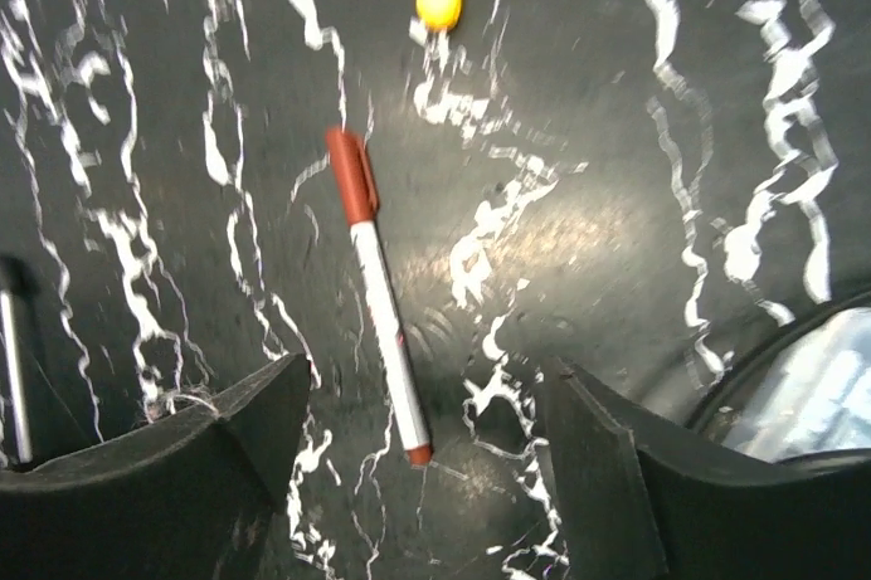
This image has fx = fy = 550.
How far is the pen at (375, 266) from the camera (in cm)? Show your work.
Actual span ≈ 14.0 cm
Endpoints: (341, 130), (425, 463)
Apparent span = √((425 − 341)² + (463 − 130)²) = 343 px
Depth = focal length × actual span ÷ apparent span = 550 × 14.0 ÷ 343 = 22.4 cm
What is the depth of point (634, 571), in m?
0.07
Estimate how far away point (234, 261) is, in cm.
24.1
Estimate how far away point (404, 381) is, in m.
0.22
